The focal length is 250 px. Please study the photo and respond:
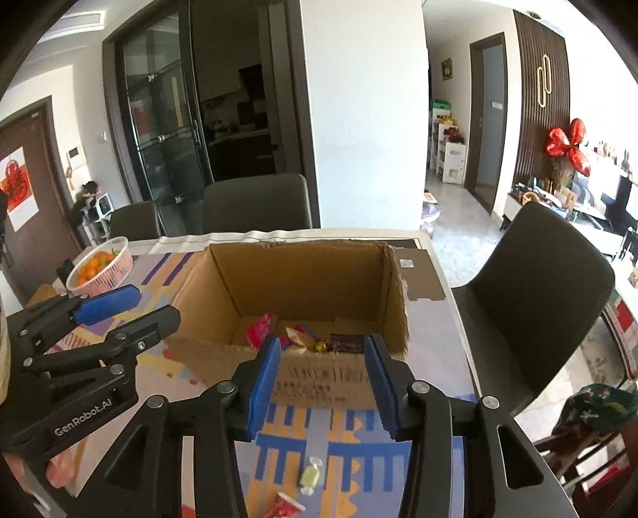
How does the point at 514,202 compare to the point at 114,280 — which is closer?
the point at 114,280

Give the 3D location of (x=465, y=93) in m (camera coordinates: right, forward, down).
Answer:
(1.911, 2.202, -2.424)

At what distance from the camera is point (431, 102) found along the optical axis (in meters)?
2.897

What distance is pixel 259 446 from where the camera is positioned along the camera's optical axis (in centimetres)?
23.7

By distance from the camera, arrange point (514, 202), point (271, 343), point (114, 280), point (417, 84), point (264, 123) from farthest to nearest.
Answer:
point (264, 123), point (514, 202), point (417, 84), point (114, 280), point (271, 343)

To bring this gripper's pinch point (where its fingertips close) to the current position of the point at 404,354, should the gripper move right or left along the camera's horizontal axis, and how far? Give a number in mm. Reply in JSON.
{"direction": "right", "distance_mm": 59}

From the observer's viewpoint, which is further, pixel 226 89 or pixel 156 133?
pixel 226 89

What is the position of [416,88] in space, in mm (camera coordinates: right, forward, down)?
(456, 880, -907)

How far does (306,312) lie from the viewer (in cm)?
36.5

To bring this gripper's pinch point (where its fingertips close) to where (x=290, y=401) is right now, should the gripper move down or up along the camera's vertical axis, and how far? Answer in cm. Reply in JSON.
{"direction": "down", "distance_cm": 11.4}

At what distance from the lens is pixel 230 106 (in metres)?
2.848

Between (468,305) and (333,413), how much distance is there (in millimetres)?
591

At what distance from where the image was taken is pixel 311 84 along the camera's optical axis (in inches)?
36.91

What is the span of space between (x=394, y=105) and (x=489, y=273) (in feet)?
2.985

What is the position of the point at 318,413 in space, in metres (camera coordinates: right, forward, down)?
(-0.005, 0.270, 0.172)

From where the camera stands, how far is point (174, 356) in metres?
0.342

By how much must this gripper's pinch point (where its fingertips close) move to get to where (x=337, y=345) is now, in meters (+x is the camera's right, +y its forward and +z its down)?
(0.020, 0.203, 0.062)

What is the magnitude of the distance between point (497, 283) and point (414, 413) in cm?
70.0

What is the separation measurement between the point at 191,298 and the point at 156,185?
6.187 feet

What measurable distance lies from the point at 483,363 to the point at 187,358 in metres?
0.645

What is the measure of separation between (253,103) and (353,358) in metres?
3.824

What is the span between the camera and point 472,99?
208.0 cm

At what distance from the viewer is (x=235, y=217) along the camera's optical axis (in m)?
0.735

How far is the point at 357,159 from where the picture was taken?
3.870 feet

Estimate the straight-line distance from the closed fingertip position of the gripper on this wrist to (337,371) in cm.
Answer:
6.8

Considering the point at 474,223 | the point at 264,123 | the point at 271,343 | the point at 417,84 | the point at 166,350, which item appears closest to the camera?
the point at 271,343

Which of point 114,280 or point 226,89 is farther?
point 226,89
